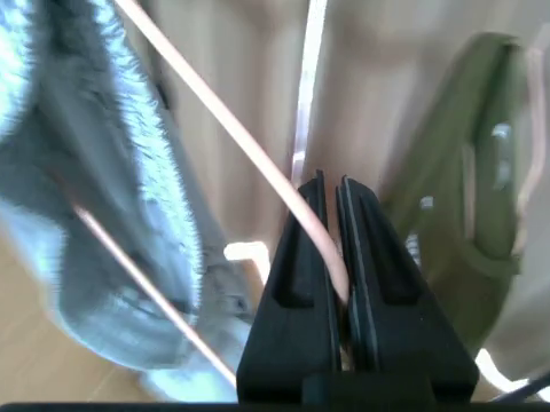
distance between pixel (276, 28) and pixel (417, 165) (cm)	34.8
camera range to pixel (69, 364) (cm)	106.0
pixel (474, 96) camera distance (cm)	34.3
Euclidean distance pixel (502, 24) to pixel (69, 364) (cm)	125.6
